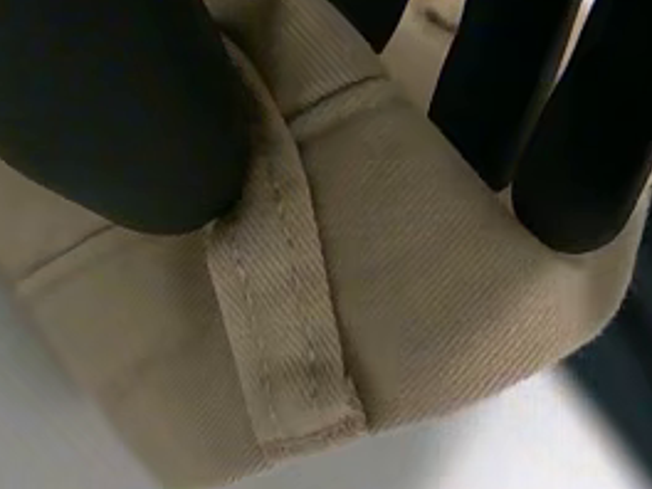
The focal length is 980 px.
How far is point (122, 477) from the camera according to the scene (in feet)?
0.549

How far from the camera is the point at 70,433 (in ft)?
0.544

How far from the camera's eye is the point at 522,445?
0.753ft

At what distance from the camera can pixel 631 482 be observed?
0.245 m

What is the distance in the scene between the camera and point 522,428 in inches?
9.14

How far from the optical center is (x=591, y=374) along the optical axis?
24.6cm

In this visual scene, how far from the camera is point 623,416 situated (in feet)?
0.805
